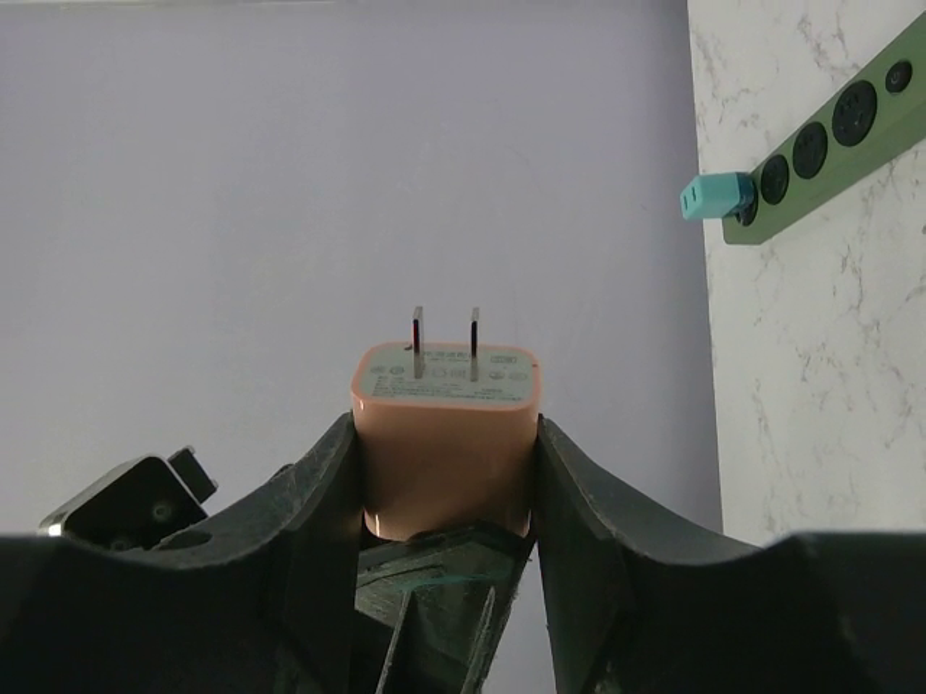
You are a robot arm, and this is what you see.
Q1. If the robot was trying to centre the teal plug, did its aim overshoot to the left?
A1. yes

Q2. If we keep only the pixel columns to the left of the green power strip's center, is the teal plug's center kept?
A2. yes

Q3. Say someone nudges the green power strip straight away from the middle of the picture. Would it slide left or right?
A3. right

